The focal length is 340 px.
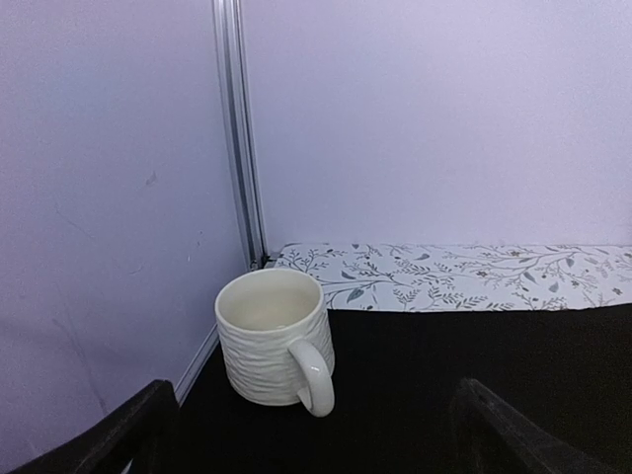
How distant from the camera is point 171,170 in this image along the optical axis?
13.13 inches

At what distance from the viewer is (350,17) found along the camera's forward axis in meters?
0.389

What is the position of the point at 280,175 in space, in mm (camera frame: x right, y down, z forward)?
(-49, -88, 505)

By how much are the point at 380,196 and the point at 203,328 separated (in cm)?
30.9

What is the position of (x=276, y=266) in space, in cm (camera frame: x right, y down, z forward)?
(-5.4, 4.8, 48.3)

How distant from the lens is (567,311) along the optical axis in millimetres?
316

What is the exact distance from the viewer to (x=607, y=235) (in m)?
0.432

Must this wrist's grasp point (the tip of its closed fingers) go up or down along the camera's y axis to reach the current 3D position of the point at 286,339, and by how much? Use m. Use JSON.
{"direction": "down", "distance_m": 0.023}

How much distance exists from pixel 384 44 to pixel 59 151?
39.9 centimetres

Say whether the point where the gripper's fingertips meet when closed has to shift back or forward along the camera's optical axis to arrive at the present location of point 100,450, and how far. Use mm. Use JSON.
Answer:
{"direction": "back", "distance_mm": 40}

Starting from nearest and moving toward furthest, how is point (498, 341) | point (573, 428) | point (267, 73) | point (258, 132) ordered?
point (573, 428)
point (498, 341)
point (267, 73)
point (258, 132)

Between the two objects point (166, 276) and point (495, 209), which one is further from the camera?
point (495, 209)

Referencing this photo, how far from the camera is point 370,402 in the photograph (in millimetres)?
256

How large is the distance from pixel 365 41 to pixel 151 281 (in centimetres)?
39.5

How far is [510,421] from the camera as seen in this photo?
6.4cm

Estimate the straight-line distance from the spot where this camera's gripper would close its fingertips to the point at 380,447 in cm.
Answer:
17.0

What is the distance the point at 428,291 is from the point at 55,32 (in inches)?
17.96

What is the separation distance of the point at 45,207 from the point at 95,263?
0.212 ft

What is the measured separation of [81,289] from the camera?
0.696 ft

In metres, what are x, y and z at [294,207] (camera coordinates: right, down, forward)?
(-0.029, -0.040, 0.524)

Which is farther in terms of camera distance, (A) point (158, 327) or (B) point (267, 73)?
(B) point (267, 73)

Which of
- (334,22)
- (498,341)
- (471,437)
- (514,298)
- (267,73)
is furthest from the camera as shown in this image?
(267,73)

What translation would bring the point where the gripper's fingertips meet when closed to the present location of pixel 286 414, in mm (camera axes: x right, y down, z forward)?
(-22, 98, 157)

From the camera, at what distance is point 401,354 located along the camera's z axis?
0.304 metres

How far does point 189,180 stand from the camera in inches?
14.57

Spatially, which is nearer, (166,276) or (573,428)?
(573,428)

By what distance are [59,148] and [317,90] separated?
1.128ft
